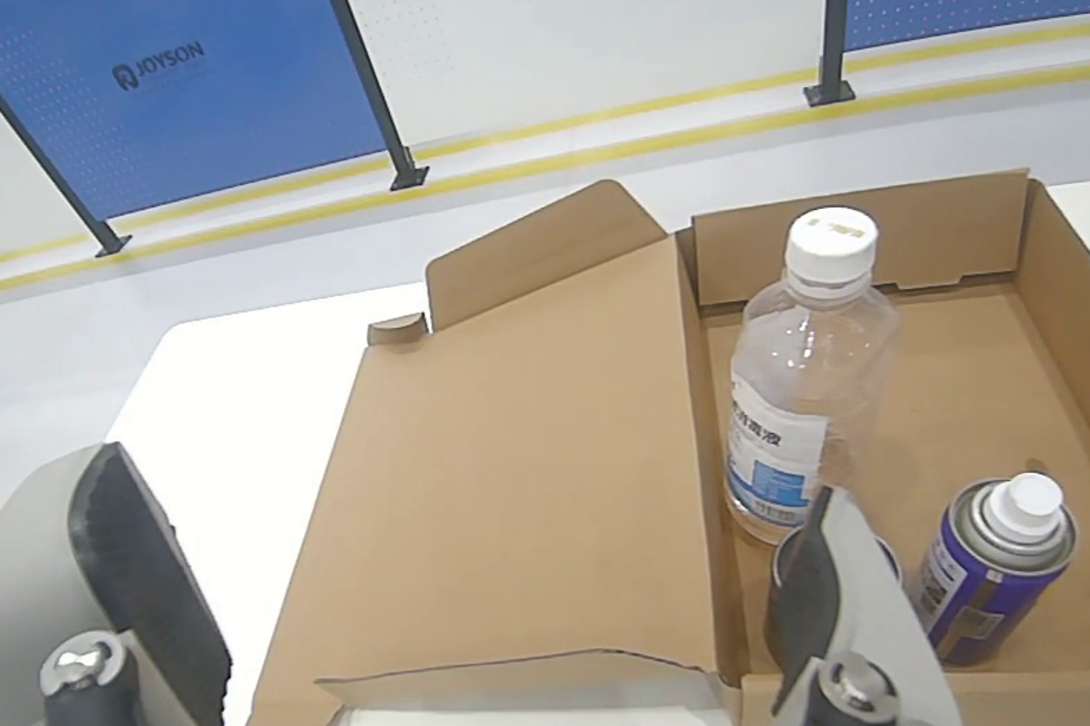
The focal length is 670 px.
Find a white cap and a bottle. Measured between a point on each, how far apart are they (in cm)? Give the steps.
White cap: at (1020, 508), depth ≈ 22.6 cm
Bottle: at (816, 340), depth ≈ 25.3 cm
Difference in the image plane ≈ 8.7 cm
Depth difference = 25.3 − 22.6 = 2.7 cm
Total distance = √(difference in the image plane² + depth difference²) = √(8.7² + 2.7²) = 9.1 cm
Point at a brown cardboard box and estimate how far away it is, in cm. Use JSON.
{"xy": [522, 517], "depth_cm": 37.2}
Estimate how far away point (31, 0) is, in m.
2.175
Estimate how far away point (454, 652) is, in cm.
34.3
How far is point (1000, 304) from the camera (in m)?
0.413
